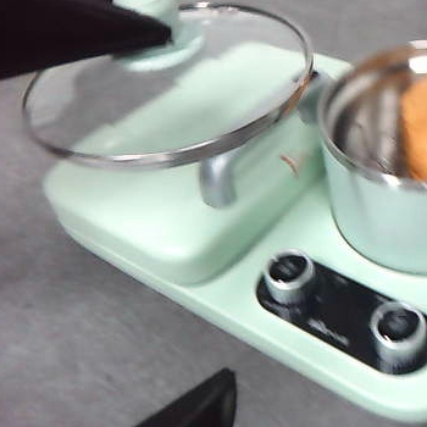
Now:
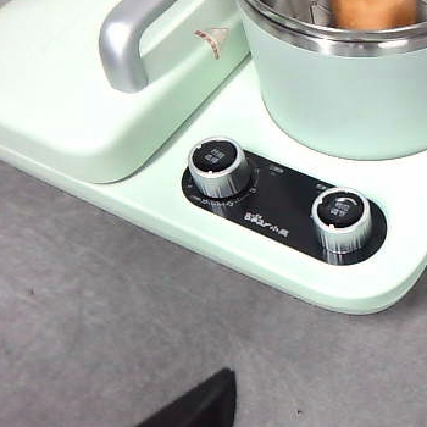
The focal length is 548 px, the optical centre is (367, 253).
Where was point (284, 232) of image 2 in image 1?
[344, 339]
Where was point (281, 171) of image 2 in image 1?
[345, 282]
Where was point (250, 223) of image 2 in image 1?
[313, 330]
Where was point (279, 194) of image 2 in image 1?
[342, 304]
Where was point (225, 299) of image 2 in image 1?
[283, 396]
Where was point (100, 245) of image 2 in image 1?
[175, 336]
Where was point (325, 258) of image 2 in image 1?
[380, 367]
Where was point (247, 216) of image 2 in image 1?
[310, 322]
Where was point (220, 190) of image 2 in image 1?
[289, 298]
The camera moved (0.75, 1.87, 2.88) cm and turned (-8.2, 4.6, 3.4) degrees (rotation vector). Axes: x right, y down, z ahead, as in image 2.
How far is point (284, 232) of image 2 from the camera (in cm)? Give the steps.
Match in image 1: (344, 339)
Lens distortion: small
With the camera's turn undone = (344, 339) rotated by (8.2, -4.6, -3.4) degrees = (303, 263)
Disparity in y = 263 - 232 = 31 px
Pixels from centre = 263 - 253 = 10 px
Depth = (focal length * move down - pixels from centre * move ahead) / disparity = (548 * 1.87 - 10 * 2.88) / 31 = (1024.76 - 28.8) / 31 = 995.96 / 31 = 32.1 cm
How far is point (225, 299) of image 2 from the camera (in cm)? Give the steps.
Match in image 1: (283, 396)
Lens distortion: small
With the camera's turn undone = (283, 396) rotated by (8.2, -4.6, -3.4) degrees = (246, 322)
Disparity in y = 322 - 299 = 23 px
Pixels from centre = 322 - 253 = 69 px
Depth = (focal length * move down - pixels from centre * move ahead) / disparity = (548 * 1.87 - 69 * 2.88) / 23 = (1024.76 - 198.72) / 23 = 826.04 / 23 = 35.9 cm
